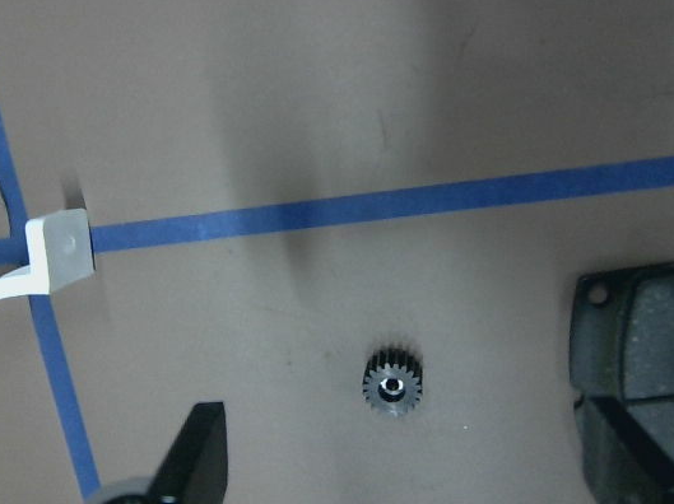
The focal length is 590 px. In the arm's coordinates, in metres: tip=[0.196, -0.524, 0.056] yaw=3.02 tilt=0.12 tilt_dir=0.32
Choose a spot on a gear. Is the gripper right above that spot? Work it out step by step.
Gear: at (393, 379)
Spot straight below the gripper: (407, 332)
Gap right in the image ~ -0.006 m
Gap up in the image ~ -0.017 m
Image right, in the arm's axes = (cos(yaw), sin(yaw)) = (cos(3.02), sin(3.02)) = (-0.993, 0.121)
Image up, in the arm's axes = (-sin(yaw), cos(yaw)) = (-0.121, -0.993)
Move = gap right * image right + gap up * image up = -0.006 * (-0.993, 0.121) + (-0.017) * (-0.121, -0.993) = (0.008, 0.016) m
New position = tip + move = (0.196, -0.524) + (0.008, 0.016) = (0.204, -0.508) m
Length of the move = sqrt(0.008**2 + 0.016**2) = 0.018 m
Lined up (within 0.02 m)? 0.018 < 0.02, so yes
